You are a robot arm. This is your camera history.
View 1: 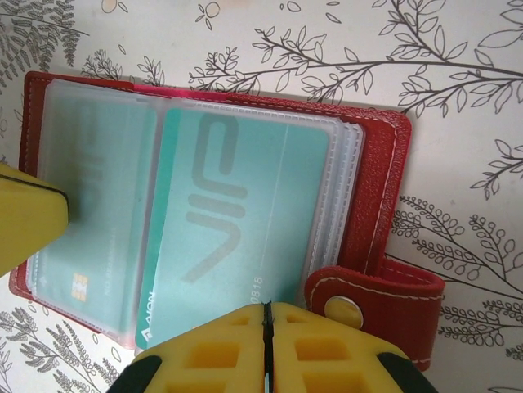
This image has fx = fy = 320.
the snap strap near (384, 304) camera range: 7.4 centimetres
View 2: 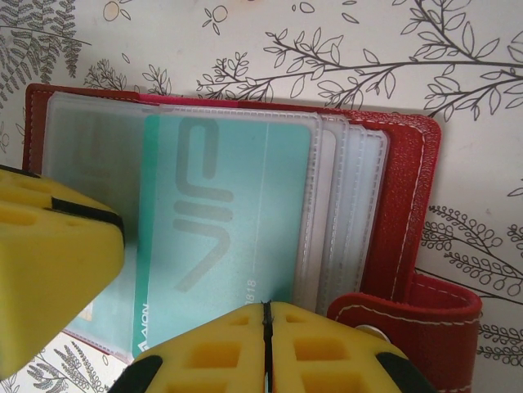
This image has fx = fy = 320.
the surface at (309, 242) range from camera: 8.9 centimetres
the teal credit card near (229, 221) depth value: 9.5 centimetres
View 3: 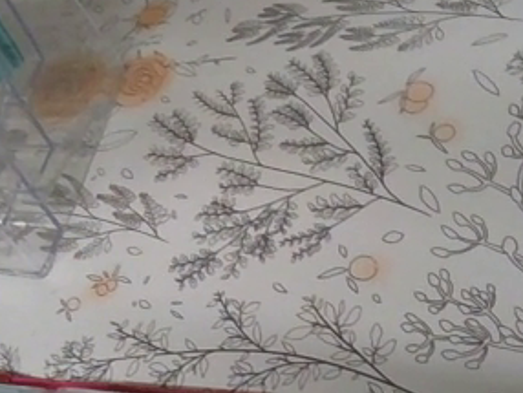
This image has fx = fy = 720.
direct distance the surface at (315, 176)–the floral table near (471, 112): 5.5 centimetres
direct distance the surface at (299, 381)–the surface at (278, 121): 10.2 centimetres
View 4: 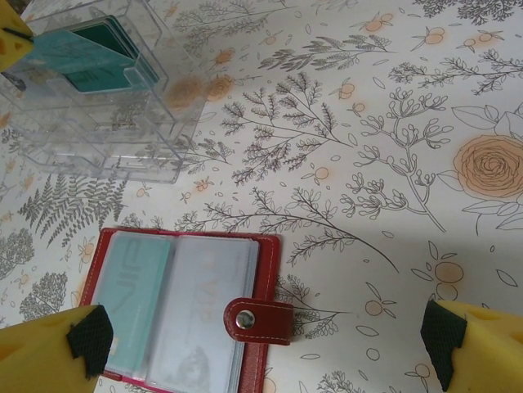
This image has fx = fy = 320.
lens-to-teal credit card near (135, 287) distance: 22.7 centimetres
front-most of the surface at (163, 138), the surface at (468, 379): The surface at (468, 379)
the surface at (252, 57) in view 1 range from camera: 10.8 centimetres
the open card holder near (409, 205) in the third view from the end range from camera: 8.3 centimetres
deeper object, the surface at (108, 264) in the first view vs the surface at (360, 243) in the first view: The surface at (108, 264) in the first view
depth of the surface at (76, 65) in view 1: 14.1 centimetres
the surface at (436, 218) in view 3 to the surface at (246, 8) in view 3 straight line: 13.3 centimetres
